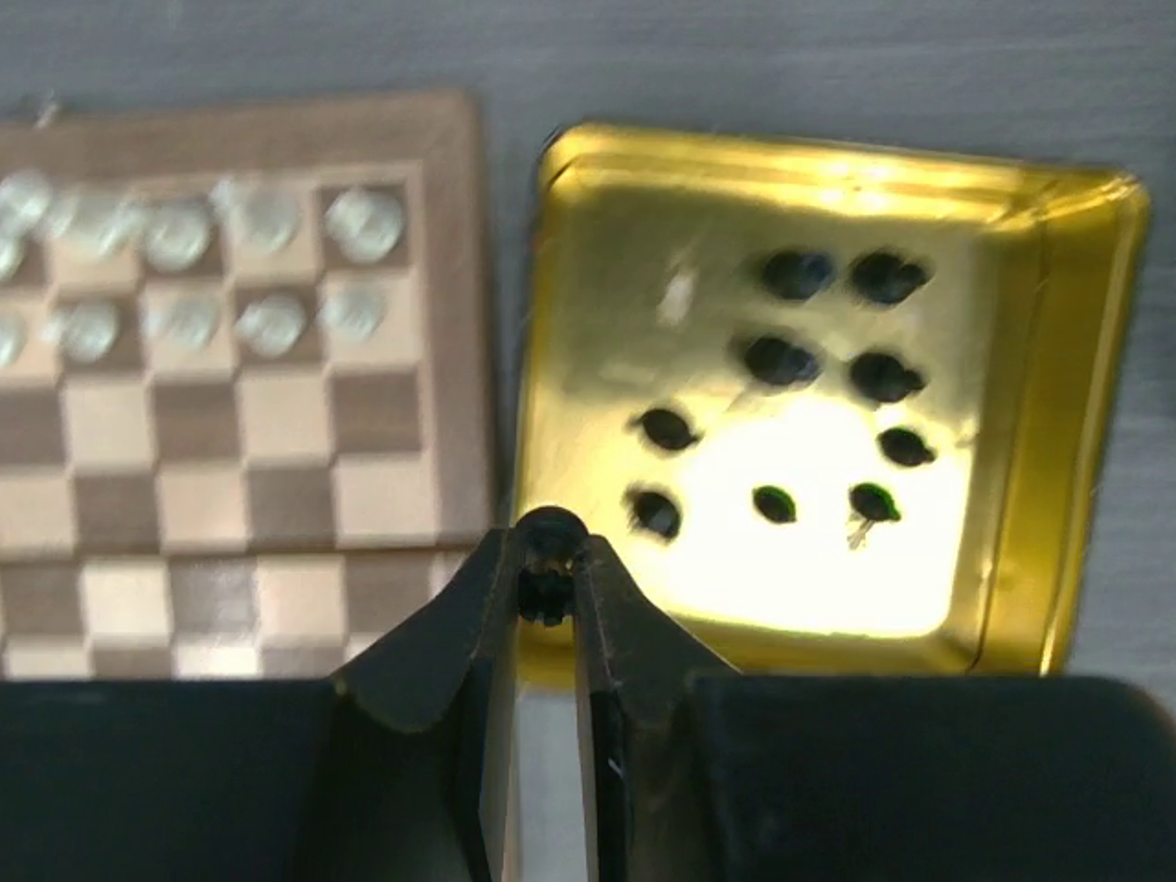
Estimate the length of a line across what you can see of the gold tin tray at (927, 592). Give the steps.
Physical size ≈ 17.7 cm
Opposite edges: (524, 385), (1103, 429)
Size in pixels = √((1103 − 524)² + (429 − 385)²) = 581 px
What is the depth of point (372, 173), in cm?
25.2
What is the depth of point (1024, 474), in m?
0.266
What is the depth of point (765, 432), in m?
0.278
